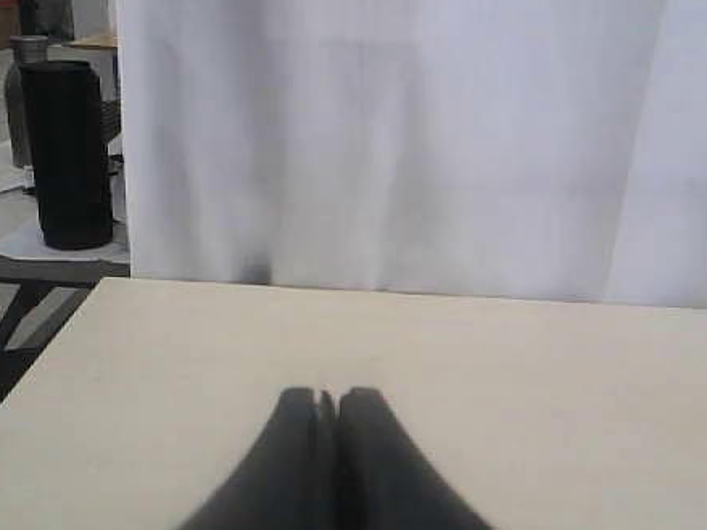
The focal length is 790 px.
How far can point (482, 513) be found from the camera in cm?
43.0

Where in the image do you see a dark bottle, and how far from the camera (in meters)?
[68, 155], 0.703 meters

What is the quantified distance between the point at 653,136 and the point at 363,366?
29.4cm

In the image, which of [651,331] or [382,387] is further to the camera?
[651,331]

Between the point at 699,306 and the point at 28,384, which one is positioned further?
the point at 699,306

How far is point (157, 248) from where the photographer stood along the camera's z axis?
67.6cm

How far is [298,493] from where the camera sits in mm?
84

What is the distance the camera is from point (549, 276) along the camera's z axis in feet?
2.239

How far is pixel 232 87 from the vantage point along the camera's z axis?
0.614 m

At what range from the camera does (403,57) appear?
60.1 centimetres

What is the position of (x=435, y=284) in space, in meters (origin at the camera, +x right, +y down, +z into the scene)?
(0.071, 0.017, 0.686)

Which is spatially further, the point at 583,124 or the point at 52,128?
the point at 52,128

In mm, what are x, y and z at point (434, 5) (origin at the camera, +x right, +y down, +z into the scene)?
(59, -190, 586)

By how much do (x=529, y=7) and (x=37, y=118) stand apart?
1.378ft

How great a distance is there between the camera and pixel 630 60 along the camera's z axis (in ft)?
1.996

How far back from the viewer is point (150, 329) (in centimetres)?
60.5

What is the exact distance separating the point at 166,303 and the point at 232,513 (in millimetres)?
586

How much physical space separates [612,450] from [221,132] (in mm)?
370
